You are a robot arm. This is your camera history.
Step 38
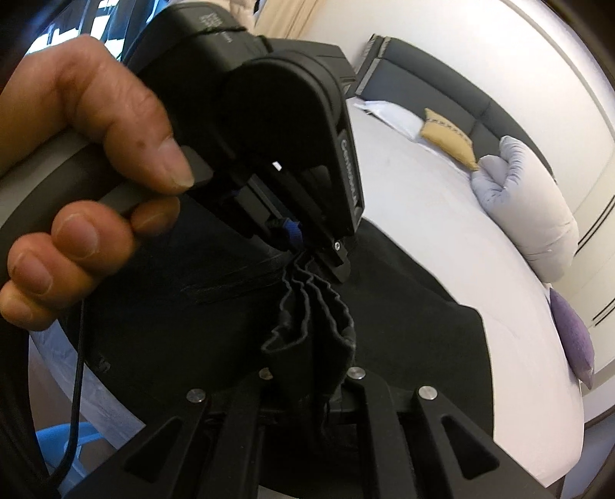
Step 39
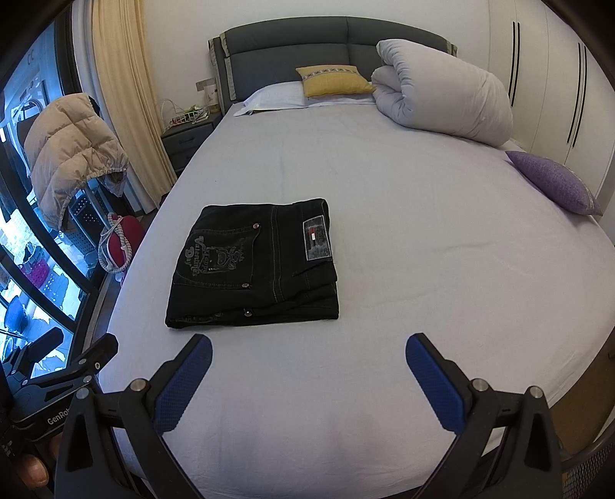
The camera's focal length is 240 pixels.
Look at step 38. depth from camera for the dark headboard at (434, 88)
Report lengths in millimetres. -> Roughly 1216 mm.
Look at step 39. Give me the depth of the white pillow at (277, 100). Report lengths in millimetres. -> It's roughly 1160 mm from the lens.
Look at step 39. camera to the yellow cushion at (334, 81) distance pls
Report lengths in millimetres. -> 1039 mm.
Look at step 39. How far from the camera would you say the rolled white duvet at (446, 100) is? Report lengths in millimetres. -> About 624 mm from the camera.
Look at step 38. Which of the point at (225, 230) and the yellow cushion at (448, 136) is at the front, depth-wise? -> The point at (225, 230).
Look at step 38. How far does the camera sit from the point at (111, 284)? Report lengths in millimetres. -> It's roughly 129 mm from the lens.
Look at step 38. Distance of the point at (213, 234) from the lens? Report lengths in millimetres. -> I'd say 183 mm.
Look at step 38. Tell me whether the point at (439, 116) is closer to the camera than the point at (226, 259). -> no
